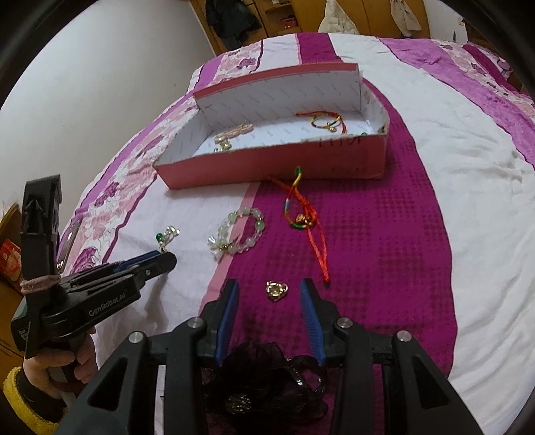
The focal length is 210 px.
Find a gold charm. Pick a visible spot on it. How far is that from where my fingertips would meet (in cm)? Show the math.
Where the fingertips would meet: pixel (269, 288), depth ≈ 12.9 cm
Gold charm: pixel (277, 290), depth ≈ 13.9 cm
Ahead = object depth − fingertip depth = 13.9 − 12.9 = 1.0 cm
Right of the fingertips ≈ 0.6 cm
Down from the fingertips ≈ 0.4 cm
Straight-line distance = √(ahead² + right² + down²) = √(1.0² + 0.6² + 0.4²) = 1.2 cm
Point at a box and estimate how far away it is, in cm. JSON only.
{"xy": [190, 151], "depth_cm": 29.7}
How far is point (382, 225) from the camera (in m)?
0.142
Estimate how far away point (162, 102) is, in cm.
162.0
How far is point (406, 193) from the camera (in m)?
0.151
